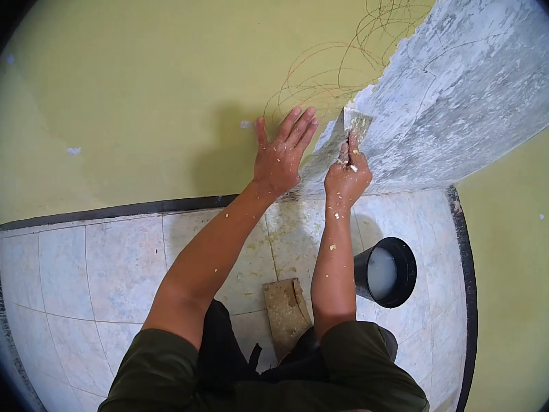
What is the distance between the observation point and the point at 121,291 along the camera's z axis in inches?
23.32

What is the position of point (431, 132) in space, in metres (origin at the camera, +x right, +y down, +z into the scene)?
(0.425, -0.204, 0.431)

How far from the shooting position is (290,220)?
2.668 feet

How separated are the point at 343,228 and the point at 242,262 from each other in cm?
47.2

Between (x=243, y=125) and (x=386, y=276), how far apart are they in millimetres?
686

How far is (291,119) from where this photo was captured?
13.47 inches

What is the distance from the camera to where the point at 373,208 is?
905 mm

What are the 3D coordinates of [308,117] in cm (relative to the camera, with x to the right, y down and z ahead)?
(5.8, -15.6, 34.5)

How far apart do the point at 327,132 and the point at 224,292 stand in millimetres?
604

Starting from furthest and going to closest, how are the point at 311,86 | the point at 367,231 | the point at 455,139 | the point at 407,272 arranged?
the point at 367,231, the point at 407,272, the point at 455,139, the point at 311,86

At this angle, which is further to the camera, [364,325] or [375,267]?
[375,267]

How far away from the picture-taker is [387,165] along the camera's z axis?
62.5cm

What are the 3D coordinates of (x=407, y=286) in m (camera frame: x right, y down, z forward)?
(0.467, 0.287, 0.599)

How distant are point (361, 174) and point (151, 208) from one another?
2.367 ft

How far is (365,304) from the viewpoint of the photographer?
762mm

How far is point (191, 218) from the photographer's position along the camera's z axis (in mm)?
723

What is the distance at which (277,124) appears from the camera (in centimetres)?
37.3

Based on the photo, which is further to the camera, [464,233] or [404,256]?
[464,233]

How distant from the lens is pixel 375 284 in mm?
661

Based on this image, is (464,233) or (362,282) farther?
(464,233)

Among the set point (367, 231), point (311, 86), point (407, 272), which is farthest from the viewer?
point (367, 231)

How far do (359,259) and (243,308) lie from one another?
1.408 feet

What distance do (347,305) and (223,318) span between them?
24.3cm
